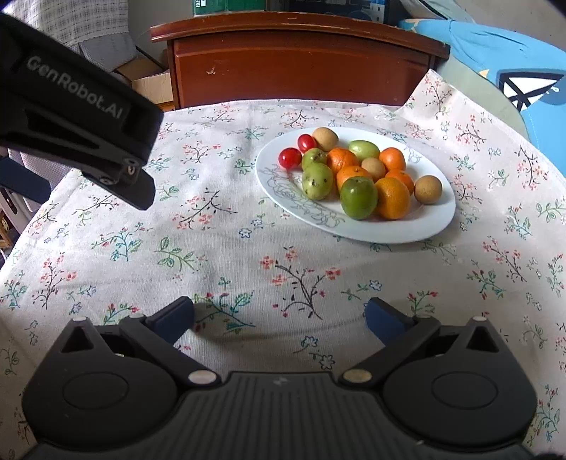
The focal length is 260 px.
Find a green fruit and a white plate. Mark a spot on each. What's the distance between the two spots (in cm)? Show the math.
Green fruit: pixel (358, 192), depth ≈ 18.5 cm
White plate: pixel (423, 222), depth ≈ 19.9 cm
Difference across the image ≈ 6.7 cm
Depth difference = 19.9 - 18.5 = 1.4 cm
Distance = sqrt(difference across the image^2 + depth difference^2) = sqrt(6.7^2 + 1.4^2) = 6.8 cm
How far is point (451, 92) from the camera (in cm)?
30.9
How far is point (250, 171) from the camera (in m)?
0.268
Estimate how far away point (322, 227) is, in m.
0.186
